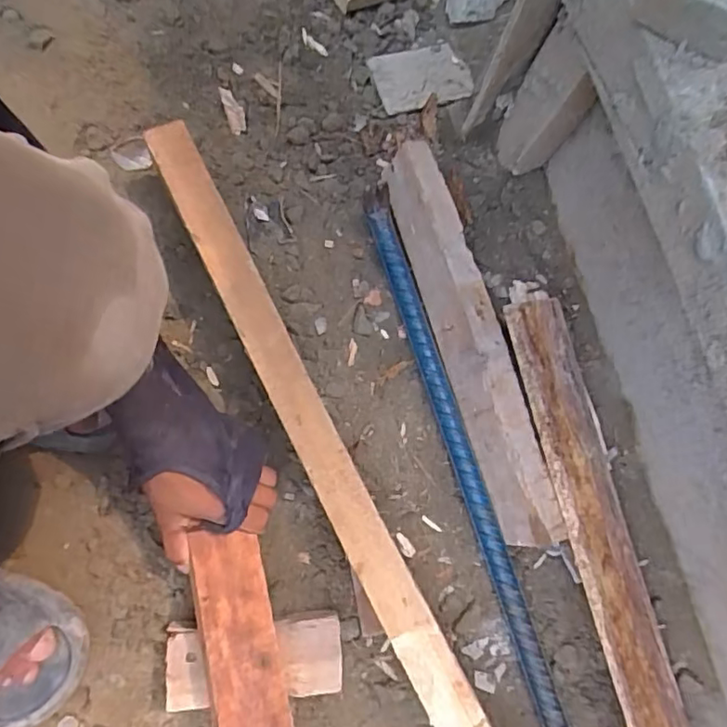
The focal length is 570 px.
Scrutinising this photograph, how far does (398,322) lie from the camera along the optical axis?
0.61 meters

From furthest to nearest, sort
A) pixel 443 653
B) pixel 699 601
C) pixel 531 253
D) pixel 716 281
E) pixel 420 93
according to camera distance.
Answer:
1. pixel 420 93
2. pixel 531 253
3. pixel 699 601
4. pixel 443 653
5. pixel 716 281

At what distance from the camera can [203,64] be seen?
26.68 inches

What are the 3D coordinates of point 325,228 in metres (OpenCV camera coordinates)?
(-0.044, -0.153, 0.633)

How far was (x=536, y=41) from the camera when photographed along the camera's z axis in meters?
0.48

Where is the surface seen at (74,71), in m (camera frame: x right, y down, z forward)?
(-0.326, -0.330, 0.611)

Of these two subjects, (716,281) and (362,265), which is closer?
(716,281)

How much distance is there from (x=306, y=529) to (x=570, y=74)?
0.46m

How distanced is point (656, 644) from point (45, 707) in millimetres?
533

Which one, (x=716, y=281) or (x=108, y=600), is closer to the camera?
(x=716, y=281)

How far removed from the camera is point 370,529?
1.626 feet

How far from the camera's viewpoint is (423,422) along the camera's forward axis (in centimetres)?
58.9

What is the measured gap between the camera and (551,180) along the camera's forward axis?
60.2 cm

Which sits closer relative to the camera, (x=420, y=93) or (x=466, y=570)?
(x=466, y=570)

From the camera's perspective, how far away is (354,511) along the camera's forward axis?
49.7 centimetres

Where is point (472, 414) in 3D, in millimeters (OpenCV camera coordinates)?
(107, 50, 572)

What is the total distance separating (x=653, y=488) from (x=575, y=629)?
0.15 m

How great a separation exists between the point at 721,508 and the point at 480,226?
1.151ft

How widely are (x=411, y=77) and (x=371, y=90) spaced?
0.06m

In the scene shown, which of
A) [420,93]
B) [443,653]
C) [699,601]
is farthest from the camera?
[420,93]

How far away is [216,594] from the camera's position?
474mm

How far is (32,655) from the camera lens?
1.561 ft

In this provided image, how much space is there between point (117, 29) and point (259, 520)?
0.58m
